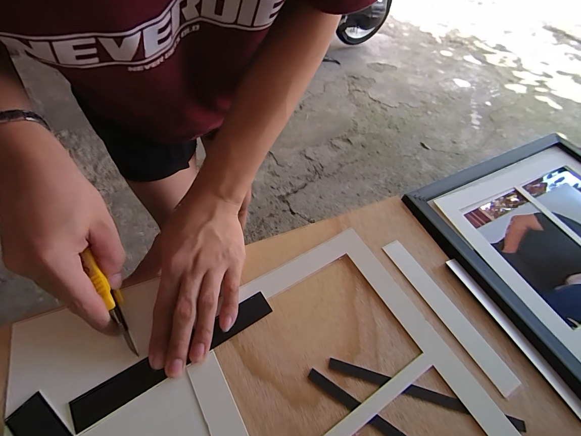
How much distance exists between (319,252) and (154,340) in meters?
0.186

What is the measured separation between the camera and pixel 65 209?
219mm

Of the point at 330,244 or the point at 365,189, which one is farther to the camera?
the point at 365,189

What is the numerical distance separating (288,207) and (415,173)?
30.58 inches

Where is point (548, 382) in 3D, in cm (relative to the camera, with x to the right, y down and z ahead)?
(24.7, 15.7, 27.2)

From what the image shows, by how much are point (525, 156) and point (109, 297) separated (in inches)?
24.50

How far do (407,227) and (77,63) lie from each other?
372 millimetres

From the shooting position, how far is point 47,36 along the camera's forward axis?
0.193 meters

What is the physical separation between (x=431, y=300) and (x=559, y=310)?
148mm

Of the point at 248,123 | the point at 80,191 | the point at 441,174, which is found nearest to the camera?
the point at 80,191

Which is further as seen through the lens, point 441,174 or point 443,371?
point 441,174

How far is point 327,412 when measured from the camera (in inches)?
9.53

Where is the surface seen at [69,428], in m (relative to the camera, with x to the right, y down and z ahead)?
(-0.168, 0.160, 0.216)

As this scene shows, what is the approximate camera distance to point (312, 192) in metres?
1.381

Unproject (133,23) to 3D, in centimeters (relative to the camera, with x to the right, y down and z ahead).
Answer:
(-11.2, -13.9, 20.3)

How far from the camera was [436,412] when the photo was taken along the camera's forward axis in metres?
0.250

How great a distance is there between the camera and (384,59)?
2335 mm

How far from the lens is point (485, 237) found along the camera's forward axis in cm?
36.9

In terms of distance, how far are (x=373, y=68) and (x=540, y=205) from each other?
2131 millimetres

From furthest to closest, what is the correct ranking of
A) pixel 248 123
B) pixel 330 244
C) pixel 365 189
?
pixel 365 189, pixel 330 244, pixel 248 123

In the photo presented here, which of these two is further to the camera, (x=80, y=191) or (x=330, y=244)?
(x=330, y=244)

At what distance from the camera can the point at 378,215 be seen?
371 millimetres

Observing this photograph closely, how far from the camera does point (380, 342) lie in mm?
280
